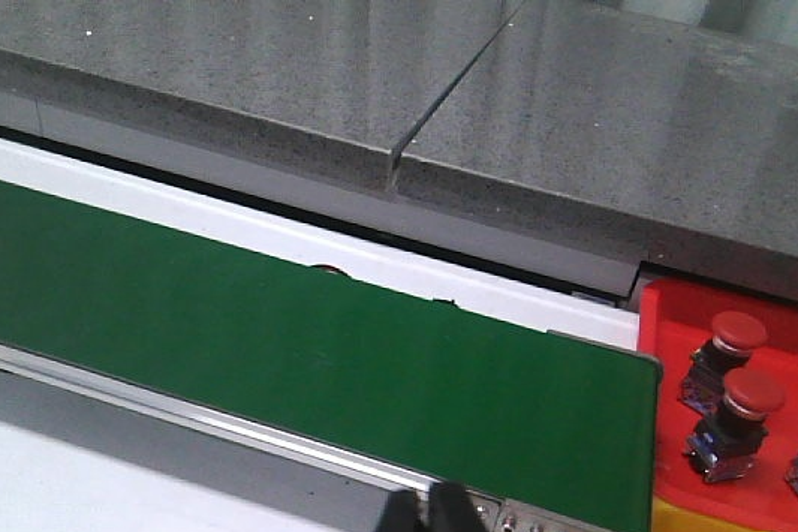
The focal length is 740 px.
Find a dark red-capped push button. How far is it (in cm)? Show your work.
Location: (740, 333)
Edges: (713, 332), (767, 332)
Size in pixels = 767 - 713 = 54 px
True size ≈ 3.5 cm
Depth = focal length · true size / size in pixels = 740 · 3.5 / 54 = 48.0 cm
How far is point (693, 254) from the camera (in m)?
0.59
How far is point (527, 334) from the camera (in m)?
0.49
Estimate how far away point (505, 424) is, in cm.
42.5
